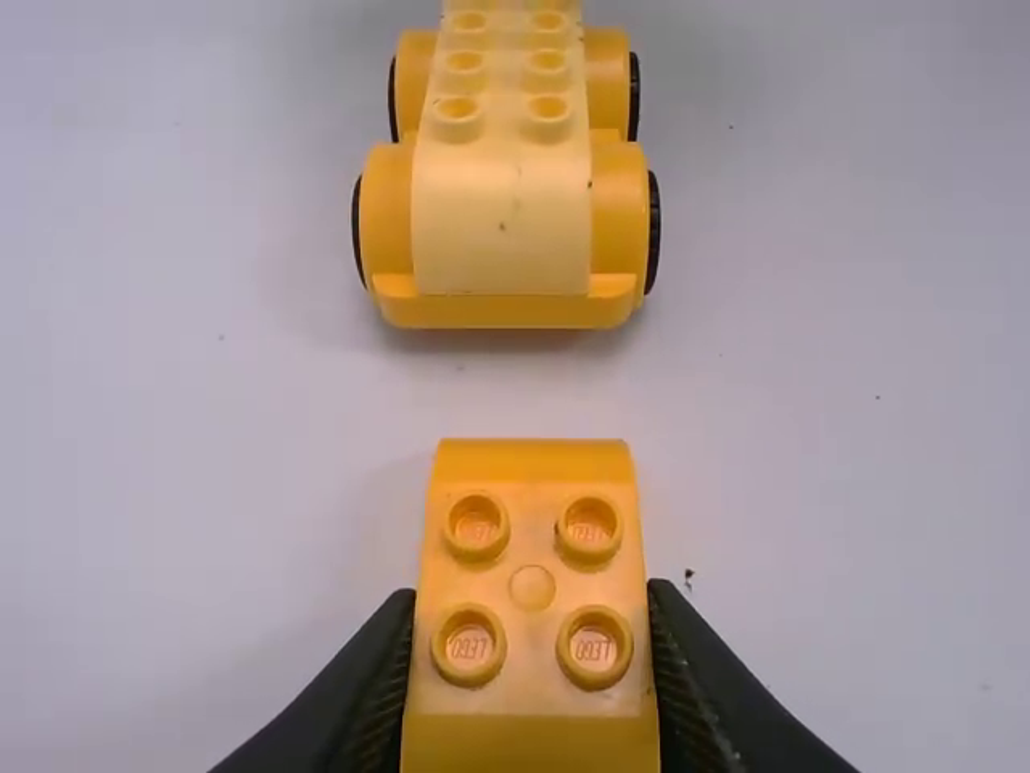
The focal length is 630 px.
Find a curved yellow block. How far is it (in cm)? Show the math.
Position in the image: (531, 588)
Edges: (416, 606), (647, 606)
Size in pixels = 647 - 416 = 231 px
Actual size ≈ 3.1 cm
Depth = focal length × actual size / size in pixels = 630 × 3.1 / 231 = 8.5 cm
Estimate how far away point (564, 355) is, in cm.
13.5
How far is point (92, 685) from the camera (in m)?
0.099
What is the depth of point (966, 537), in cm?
11.1
